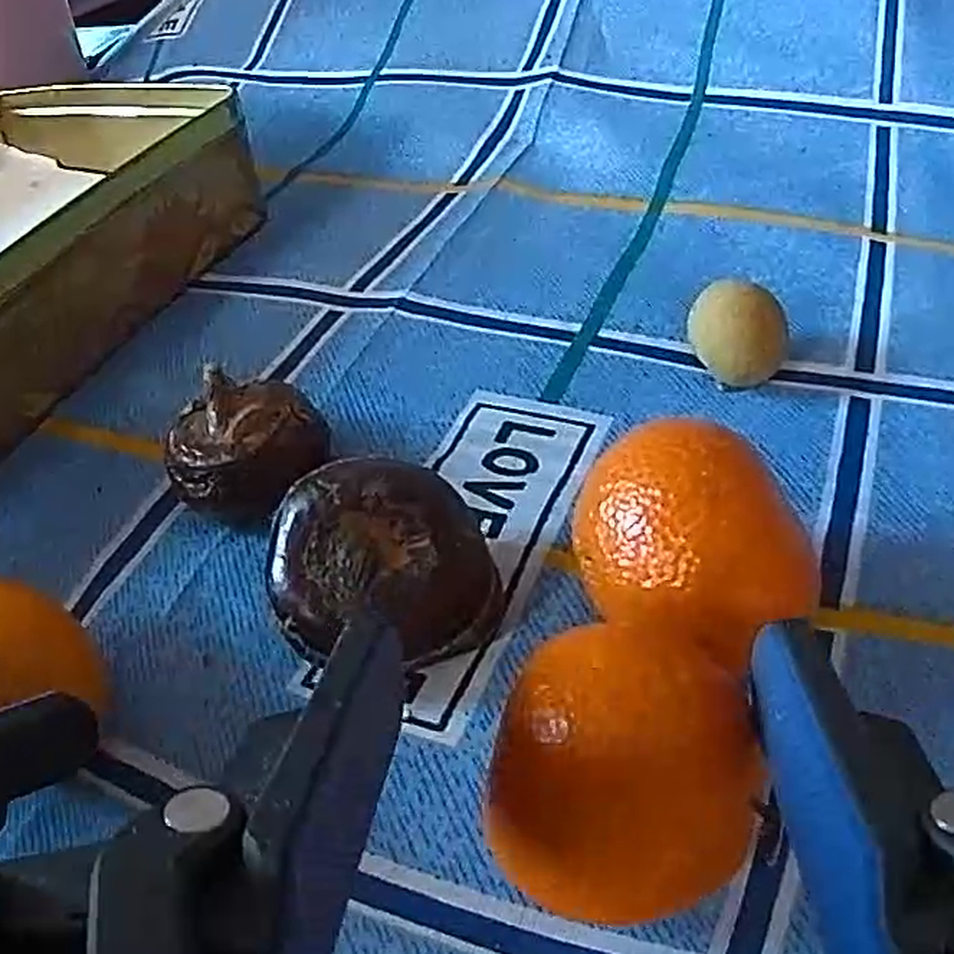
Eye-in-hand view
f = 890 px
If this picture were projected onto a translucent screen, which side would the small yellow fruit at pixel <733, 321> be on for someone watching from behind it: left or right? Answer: left
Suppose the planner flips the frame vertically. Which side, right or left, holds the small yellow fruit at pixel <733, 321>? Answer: right
